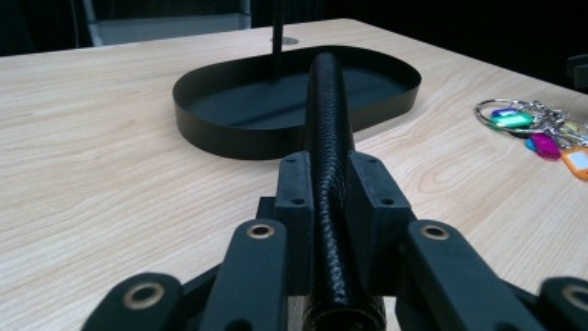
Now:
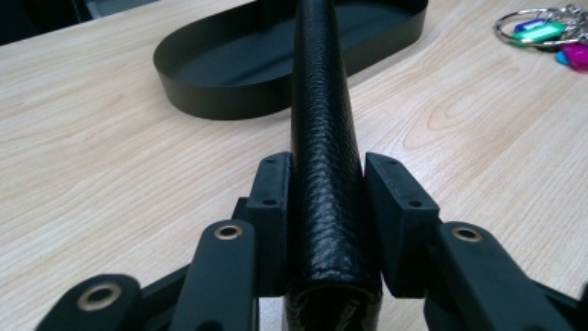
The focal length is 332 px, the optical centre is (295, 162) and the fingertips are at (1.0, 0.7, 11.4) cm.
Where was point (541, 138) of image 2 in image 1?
[514, 211]
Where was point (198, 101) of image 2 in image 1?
[209, 137]
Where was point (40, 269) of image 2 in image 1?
[40, 281]
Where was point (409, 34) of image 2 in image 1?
[403, 104]
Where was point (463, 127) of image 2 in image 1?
[449, 193]
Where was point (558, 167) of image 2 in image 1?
[529, 238]
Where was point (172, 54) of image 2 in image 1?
[188, 89]
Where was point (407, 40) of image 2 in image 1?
[401, 109]
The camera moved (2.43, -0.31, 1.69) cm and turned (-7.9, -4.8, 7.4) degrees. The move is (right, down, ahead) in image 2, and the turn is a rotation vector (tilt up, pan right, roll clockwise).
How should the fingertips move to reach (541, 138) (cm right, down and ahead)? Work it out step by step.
In image 1: (514, 211)
Lens distortion: small
Without the rotation = (514, 211) rotated by (7.9, 4.8, -7.4) degrees = (557, 135)
Shift in x = 557 − 541 = 16 px
Pixels from centre = 557 − 295 = 262 px
Depth = (focal length × move right − pixels from centre × move ahead) ÷ shift = (332 × 2.43 − 262 × 1.69) ÷ 16 = (806.76 − 442.78) ÷ 16 = 363.98 ÷ 16 = 22.7 cm
Right of the camera ≈ 17.0 cm
Down from the camera ≈ -1.7 cm
Offset = (right, down, depth) − fingertips = (17.0, -1.7, 22.7) − (1.0, 0.7, 11.4) = (16.0, -2.4, 11.3) cm
Is that point where the fingertips would close? no
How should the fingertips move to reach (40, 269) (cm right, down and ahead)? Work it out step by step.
In image 1: (40, 281)
Lens distortion: small
Without the rotation = (40, 281) rotated by (7.9, 4.8, -7.4) degrees = (104, 253)
Shift in x = 104 − 40 = 64 px
Pixels from centre = 104 − 295 = -191 px
Depth = (focal length × move right − pixels from centre × move ahead) ÷ shift = (332 × 2.43 − (-191) × 1.69) ÷ 64 = (806.76 − (-322.79)) ÷ 64 = 1129.55 ÷ 64 = 17.6 cm
Right of the camera ≈ -13.7 cm
Down from the camera ≈ 5.8 cm
Offset = (right, down, depth) − fingertips = (-13.7, 5.8, 17.6) − (1.0, 0.7, 11.4) = (-14.7, 5.1, 6.2) cm
Is that point where the fingertips would close? no
